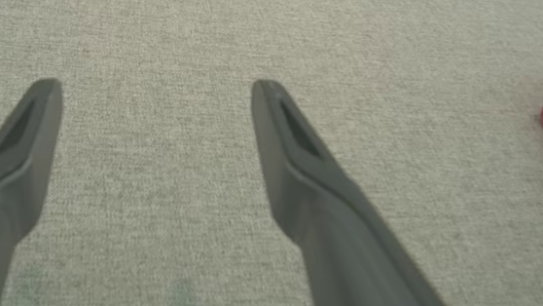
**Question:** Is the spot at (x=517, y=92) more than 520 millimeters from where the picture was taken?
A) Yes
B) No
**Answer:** B

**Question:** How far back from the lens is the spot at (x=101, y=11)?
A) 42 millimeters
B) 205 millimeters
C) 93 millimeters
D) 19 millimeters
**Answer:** B

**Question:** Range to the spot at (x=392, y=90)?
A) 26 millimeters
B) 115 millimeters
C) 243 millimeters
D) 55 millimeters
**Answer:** C

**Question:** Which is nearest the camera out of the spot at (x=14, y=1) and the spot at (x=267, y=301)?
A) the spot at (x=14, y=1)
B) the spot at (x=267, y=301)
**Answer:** B

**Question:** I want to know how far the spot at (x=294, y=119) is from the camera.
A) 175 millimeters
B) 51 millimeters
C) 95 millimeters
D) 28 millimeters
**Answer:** C

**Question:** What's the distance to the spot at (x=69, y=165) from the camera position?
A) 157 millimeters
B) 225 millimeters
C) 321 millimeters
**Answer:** A

